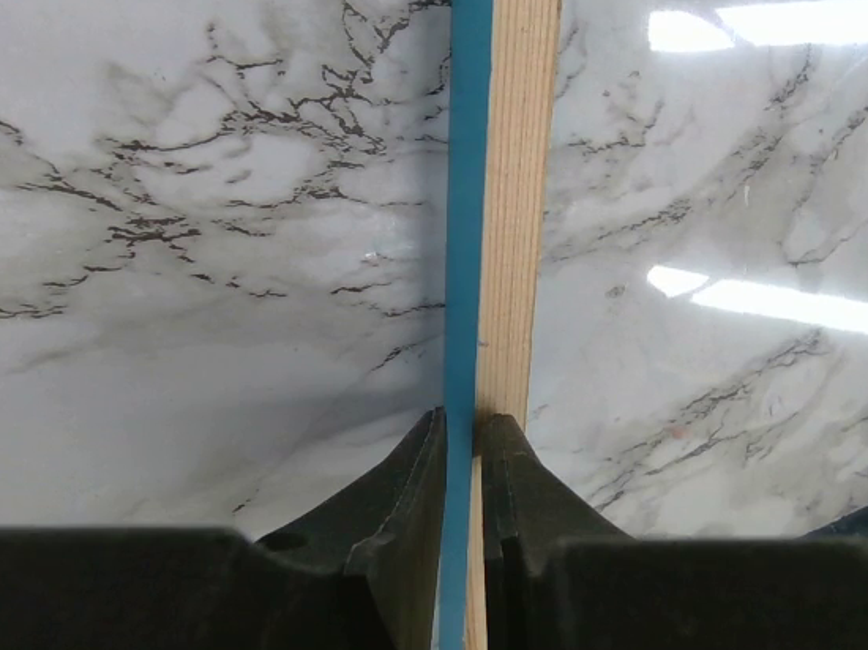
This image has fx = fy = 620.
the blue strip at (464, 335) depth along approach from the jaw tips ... 1.9 cm.
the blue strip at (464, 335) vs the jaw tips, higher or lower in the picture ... Higher.
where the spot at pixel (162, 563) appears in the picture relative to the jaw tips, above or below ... Below.
